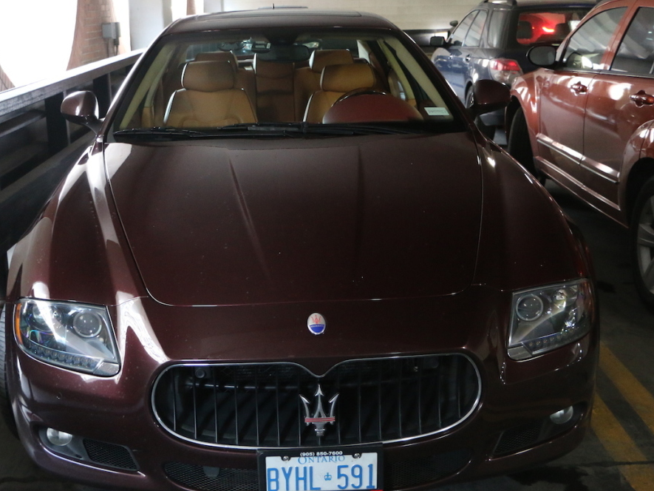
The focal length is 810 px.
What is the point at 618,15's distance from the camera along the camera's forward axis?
4.74 m

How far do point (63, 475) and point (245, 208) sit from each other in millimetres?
910

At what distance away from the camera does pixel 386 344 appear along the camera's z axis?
6.43 ft

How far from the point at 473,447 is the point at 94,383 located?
0.97m

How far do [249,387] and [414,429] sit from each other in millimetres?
425

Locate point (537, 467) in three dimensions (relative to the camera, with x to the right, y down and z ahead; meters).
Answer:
(0.63, 0.66, 2.43)

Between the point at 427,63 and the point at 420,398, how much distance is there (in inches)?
76.0

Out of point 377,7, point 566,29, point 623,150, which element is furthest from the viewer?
point 377,7

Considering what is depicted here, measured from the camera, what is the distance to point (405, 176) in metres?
2.69

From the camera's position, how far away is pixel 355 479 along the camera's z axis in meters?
2.02

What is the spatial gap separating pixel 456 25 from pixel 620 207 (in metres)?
6.33

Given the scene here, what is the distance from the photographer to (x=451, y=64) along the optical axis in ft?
30.4

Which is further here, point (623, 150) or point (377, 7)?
point (377, 7)

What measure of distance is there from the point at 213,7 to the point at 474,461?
20646 millimetres

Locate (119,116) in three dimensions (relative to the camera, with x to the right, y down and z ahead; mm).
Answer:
(-829, -515, 3216)

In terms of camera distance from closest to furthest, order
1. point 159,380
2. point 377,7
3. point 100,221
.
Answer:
point 159,380
point 100,221
point 377,7

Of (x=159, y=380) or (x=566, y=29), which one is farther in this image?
(x=566, y=29)

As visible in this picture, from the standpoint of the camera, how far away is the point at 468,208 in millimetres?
2478

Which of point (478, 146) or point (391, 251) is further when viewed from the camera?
point (478, 146)

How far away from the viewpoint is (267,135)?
3.07 metres

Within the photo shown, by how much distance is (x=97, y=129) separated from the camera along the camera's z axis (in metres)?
3.34

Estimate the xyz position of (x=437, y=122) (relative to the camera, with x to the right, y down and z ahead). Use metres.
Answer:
(0.43, -0.49, 3.22)

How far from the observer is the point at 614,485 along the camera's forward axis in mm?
2616
